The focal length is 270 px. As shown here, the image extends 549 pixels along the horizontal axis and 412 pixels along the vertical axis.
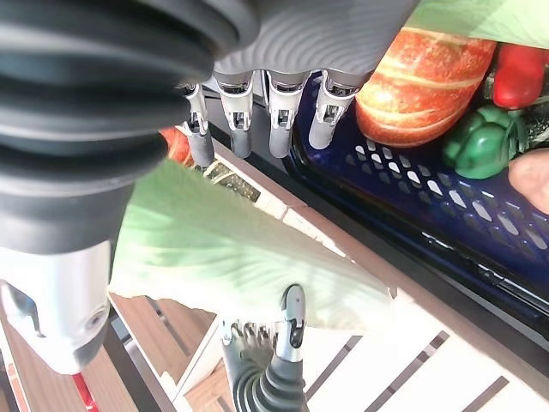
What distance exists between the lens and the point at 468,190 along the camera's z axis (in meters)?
0.360

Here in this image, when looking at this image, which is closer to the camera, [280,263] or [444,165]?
[280,263]

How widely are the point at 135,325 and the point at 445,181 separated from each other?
1.962 feet

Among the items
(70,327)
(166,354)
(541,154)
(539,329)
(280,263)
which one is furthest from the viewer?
(166,354)

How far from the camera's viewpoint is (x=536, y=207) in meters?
0.329

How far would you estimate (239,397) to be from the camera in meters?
0.202

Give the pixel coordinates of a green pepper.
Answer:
(481, 142)

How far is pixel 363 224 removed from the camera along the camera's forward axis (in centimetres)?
34.4

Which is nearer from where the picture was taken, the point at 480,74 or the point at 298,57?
the point at 298,57

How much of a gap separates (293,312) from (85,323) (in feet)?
0.467

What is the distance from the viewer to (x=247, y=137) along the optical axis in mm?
157

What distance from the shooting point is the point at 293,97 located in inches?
5.51

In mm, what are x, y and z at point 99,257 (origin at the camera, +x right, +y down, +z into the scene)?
(-38, 9, 65)

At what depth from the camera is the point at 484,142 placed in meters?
0.330

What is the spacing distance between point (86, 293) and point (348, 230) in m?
0.305

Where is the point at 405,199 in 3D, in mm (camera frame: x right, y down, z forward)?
(195, -26, 367)

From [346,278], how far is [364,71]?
158mm

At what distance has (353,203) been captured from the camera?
0.358 metres
